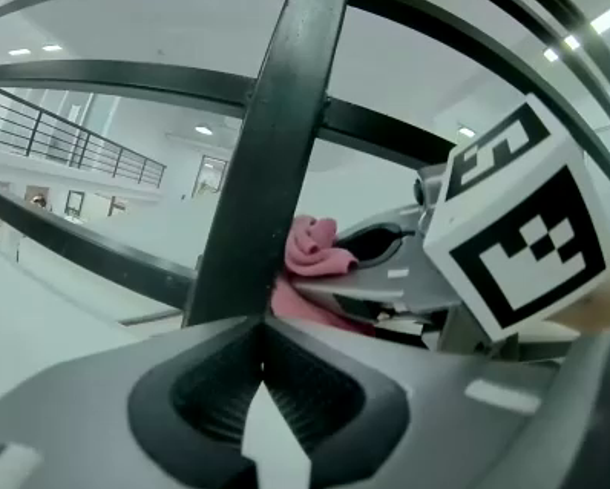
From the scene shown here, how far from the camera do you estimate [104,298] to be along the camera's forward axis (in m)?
1.404

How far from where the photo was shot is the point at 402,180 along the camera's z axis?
5.380ft

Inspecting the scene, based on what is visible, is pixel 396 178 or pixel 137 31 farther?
pixel 137 31

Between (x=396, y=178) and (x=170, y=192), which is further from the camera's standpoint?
(x=170, y=192)

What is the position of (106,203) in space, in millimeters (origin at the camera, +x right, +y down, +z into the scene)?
(-6637, -1204, 6018)

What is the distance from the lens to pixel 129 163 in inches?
179.82

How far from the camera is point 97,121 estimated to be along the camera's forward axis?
3.342m

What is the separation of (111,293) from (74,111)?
5.369m

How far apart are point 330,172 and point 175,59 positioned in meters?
4.442

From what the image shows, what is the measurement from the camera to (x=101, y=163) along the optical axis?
3508 millimetres

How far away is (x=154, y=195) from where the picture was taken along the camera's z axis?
5909 mm

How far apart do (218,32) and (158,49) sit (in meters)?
1.338

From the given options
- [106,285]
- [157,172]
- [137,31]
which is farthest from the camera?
[157,172]

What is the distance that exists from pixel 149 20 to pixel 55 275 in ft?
13.808

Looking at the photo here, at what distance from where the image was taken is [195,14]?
2307 mm

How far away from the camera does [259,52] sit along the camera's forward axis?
330.1 centimetres

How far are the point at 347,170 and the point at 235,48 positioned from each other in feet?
12.193

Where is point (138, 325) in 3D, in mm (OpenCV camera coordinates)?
(-1199, 656, 1449)

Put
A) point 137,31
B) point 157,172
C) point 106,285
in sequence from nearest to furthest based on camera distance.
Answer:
point 106,285, point 137,31, point 157,172

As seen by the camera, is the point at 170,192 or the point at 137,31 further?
the point at 170,192

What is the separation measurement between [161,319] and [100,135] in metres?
4.310

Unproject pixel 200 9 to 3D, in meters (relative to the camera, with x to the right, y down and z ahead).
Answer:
(-1.475, -3.594, 2.236)

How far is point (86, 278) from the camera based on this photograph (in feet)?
4.496
